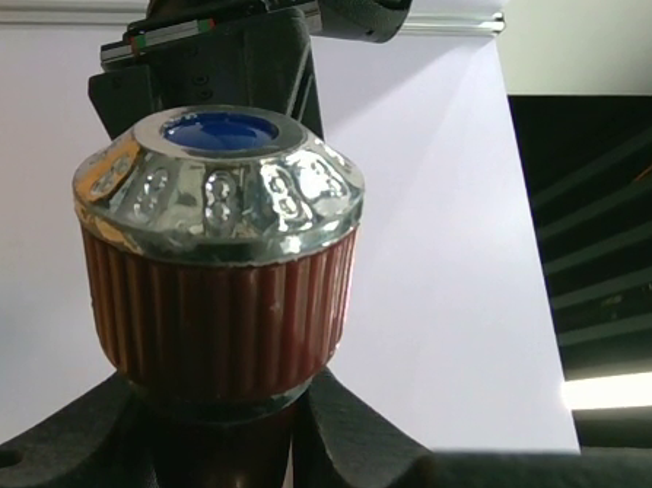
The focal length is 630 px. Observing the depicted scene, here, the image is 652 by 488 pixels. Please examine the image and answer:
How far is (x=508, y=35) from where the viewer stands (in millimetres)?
1673

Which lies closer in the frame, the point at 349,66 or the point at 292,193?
the point at 292,193

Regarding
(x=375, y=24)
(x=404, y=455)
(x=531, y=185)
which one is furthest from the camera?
(x=531, y=185)

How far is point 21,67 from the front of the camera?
2.859 feet

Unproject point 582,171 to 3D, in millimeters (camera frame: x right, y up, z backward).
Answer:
(989, 282, -2560)

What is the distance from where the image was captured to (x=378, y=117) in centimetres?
102.2

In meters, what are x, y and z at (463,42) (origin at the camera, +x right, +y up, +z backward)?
(0.231, 0.345, -1.112)

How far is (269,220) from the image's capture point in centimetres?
7.4

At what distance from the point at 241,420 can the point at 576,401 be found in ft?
8.796

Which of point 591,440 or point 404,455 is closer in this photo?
point 404,455

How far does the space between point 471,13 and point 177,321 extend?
44.87 inches

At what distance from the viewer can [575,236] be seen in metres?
2.637

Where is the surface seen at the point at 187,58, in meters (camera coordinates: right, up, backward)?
(-0.047, 0.063, -0.209)

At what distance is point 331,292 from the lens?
0.276 ft

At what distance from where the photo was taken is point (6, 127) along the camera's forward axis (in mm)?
843

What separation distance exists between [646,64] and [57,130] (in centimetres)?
174.8

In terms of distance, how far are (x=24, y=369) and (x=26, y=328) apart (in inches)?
2.10

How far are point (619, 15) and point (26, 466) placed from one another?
186.7 centimetres

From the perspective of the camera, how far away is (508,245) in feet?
3.364

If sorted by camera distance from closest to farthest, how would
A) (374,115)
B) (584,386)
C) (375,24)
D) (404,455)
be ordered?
1. (404,455)
2. (375,24)
3. (374,115)
4. (584,386)

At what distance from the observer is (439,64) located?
3.558 feet

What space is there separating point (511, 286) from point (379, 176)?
26.5 centimetres

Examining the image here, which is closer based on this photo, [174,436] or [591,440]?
[174,436]
